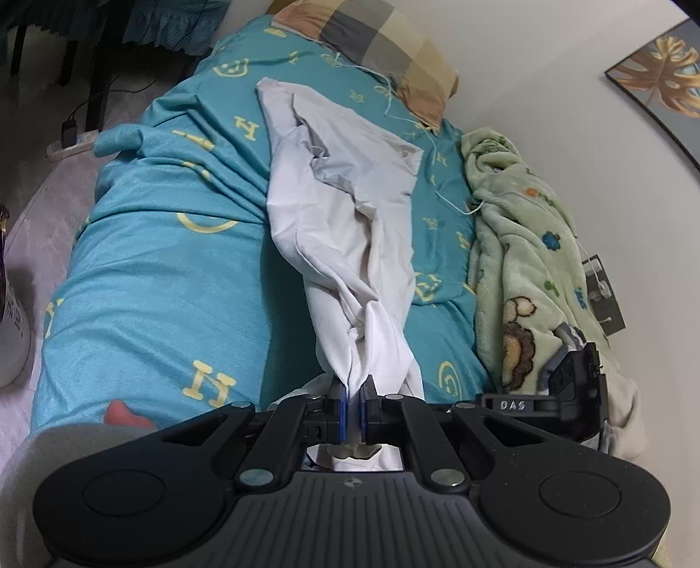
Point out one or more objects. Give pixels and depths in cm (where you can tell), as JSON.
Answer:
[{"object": "green fleece blanket", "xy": [521, 271], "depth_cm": 57.5}, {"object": "checked pillow", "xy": [372, 48], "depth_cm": 84.6}, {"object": "white garment", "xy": [346, 210]}, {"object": "thin white cable", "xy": [458, 209]}, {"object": "teal bed sheet", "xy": [166, 280], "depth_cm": 26.9}]

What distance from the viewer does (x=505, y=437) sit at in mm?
78

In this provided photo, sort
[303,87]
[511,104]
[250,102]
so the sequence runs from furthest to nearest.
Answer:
1. [511,104]
2. [303,87]
3. [250,102]

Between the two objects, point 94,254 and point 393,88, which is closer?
point 94,254

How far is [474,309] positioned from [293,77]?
619 mm

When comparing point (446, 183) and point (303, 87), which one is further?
point (446, 183)

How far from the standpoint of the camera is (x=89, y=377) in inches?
7.83

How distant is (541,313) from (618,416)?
0.265 meters

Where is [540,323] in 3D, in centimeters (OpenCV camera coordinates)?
(33.1, 3.1, 50.6)

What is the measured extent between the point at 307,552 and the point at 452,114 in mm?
1732

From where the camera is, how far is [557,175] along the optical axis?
0.995 meters

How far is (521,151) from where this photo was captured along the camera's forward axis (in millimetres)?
1156

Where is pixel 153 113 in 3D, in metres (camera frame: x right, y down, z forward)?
(-0.290, -0.280, 0.349)

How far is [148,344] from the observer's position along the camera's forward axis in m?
0.238

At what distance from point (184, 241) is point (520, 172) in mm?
874

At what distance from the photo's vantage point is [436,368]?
45.4 centimetres

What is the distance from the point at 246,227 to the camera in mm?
343

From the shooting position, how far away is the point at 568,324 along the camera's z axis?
54.2 cm
